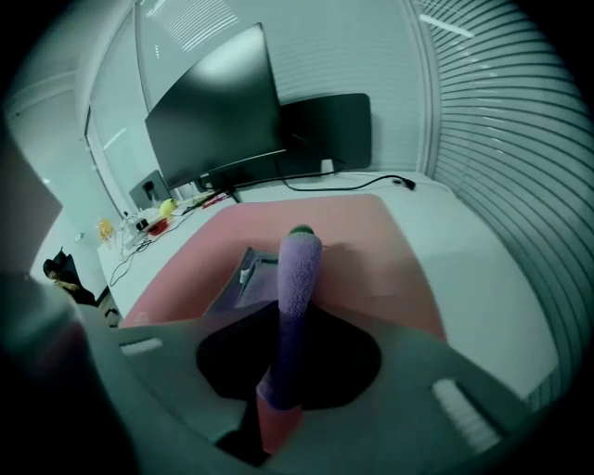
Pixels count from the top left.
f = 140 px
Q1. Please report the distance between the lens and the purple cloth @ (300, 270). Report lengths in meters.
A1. 0.098 m

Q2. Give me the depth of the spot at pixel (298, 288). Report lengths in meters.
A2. 0.095 m

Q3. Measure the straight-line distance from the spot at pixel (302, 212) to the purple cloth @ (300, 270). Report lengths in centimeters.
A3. 22.0 cm

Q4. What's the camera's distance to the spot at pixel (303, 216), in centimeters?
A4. 29.1 cm

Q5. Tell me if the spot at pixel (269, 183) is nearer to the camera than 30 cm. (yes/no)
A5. No

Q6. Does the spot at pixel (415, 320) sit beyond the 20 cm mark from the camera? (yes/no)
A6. No

